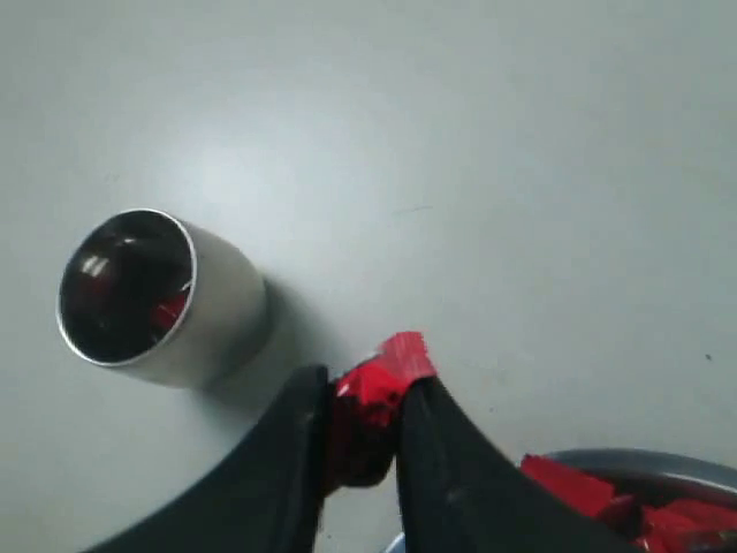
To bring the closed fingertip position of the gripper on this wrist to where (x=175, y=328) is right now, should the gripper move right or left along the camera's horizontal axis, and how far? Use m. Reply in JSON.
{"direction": "left", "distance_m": 0.073}

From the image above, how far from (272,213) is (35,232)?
6.42 inches

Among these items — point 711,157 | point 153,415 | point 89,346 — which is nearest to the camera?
point 89,346

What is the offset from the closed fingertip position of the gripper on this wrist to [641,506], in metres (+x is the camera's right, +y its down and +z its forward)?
(0.097, 0.058, 0.082)

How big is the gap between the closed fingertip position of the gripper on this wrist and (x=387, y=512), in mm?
156

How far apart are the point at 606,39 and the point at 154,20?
0.289 meters

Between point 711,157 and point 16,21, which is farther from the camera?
point 16,21

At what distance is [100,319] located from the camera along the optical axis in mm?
255

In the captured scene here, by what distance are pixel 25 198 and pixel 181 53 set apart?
0.454ft

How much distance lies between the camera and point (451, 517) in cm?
6.5

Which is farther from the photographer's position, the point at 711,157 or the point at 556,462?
the point at 711,157

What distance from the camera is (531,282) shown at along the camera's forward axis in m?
0.265

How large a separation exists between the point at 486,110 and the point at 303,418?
0.797ft

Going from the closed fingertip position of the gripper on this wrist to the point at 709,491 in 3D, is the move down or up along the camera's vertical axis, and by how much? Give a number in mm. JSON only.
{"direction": "down", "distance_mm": 49}

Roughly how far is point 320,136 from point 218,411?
159mm

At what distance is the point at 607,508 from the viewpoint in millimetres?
205

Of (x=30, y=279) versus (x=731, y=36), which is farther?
(x=30, y=279)

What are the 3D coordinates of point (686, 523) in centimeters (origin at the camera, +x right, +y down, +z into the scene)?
(10.8, 9.2, 19.4)

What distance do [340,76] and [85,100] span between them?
0.182 meters

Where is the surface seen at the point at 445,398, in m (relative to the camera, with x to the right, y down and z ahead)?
(0.014, 0.026, 0.100)

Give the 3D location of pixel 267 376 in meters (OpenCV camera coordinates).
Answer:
(-0.050, 0.063, 0.287)

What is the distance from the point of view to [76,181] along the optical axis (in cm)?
36.5

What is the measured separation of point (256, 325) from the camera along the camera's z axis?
27.7 cm

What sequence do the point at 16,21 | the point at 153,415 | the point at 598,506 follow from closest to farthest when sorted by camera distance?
the point at 598,506 → the point at 153,415 → the point at 16,21

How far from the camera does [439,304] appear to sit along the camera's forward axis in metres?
0.274

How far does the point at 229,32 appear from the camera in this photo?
367mm

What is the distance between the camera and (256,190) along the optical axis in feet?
1.063
